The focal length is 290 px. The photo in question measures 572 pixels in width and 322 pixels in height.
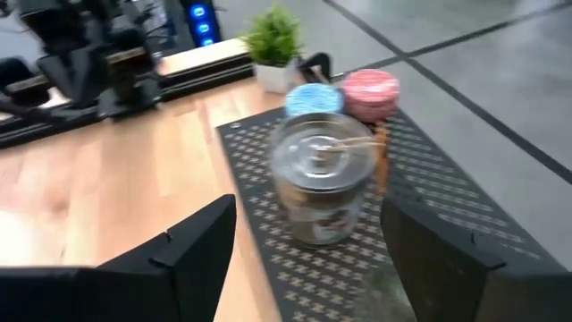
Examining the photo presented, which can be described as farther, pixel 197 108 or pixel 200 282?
pixel 197 108

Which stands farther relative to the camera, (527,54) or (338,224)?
(527,54)

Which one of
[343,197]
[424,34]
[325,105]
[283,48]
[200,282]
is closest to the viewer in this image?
[200,282]

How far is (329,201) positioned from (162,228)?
0.323 metres

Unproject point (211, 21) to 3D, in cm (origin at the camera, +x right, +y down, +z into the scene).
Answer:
(-54.3, -103.2, 213.2)

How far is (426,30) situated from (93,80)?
2.565m

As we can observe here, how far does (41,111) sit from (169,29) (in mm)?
1747

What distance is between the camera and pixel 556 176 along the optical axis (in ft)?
4.416

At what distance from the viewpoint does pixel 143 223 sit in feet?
1.421

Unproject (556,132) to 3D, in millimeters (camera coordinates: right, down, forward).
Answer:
(1431, -148, 1515)

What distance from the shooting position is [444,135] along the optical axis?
1572 mm

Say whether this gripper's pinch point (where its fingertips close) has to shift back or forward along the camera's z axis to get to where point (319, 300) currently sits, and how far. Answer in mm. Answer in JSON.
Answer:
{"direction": "forward", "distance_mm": 113}

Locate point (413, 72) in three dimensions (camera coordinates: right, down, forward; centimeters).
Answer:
(87.5, -59.9, 196.7)

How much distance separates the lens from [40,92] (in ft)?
1.258

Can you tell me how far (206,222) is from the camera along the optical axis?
8.0cm

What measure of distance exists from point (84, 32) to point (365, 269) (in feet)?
1.418

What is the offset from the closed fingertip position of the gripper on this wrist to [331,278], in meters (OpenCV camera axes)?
(0.026, 0.076, 0.123)

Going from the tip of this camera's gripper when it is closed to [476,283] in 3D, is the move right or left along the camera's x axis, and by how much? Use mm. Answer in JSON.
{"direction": "right", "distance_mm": 30}

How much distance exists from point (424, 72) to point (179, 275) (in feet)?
7.281

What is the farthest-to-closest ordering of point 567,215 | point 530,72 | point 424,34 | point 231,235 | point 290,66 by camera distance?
point 424,34, point 530,72, point 567,215, point 290,66, point 231,235

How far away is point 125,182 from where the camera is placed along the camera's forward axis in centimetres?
48.7

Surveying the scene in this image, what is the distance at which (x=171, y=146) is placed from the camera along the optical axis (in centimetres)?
53.4

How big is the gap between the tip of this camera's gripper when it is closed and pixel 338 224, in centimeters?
11.4

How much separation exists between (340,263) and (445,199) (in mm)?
117

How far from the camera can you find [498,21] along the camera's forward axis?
2.305m

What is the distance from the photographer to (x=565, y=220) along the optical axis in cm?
120.6

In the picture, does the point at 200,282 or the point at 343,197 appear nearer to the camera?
the point at 200,282
